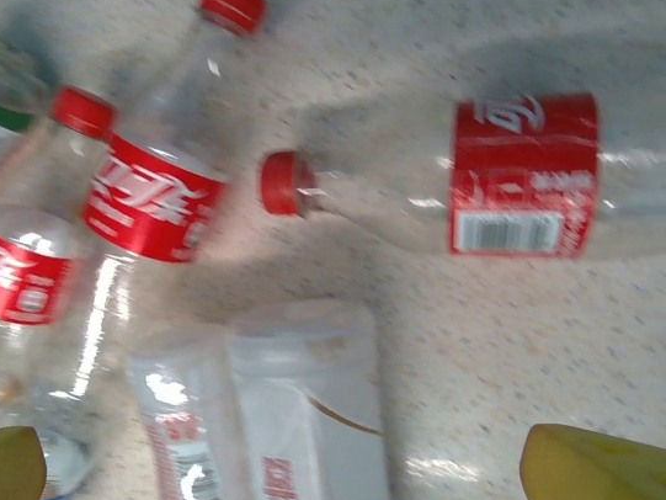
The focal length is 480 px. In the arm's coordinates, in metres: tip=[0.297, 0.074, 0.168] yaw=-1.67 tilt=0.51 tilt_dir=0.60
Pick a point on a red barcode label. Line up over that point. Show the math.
Red barcode label: pixel (523, 175)
Going straight down, the gripper lands at: (375, 331)
Error right in the image ≈ 0.053 m
Error up in the image ≈ 0.061 m
Image right, in the arm's axes = (cos(yaw), sin(yaw)) = (cos(-1.67), sin(-1.67)) = (-0.099, -0.995)
Image up, in the arm's axes = (-sin(yaw), cos(yaw)) = (0.995, -0.099)
Move = error right × image right + error up × image up = 0.053 × (-0.099, -0.995) + 0.061 × (0.995, -0.099) = (0.055, -0.059) m
Goal = tip + move = (0.297, 0.074) + (0.055, -0.059) = (0.352, 0.015) m
Distance to move = √(0.055² + (-0.059)²) = 0.081 m
Lined up already (within 0.02 m)? 0.081 ≥ 0.02, so no
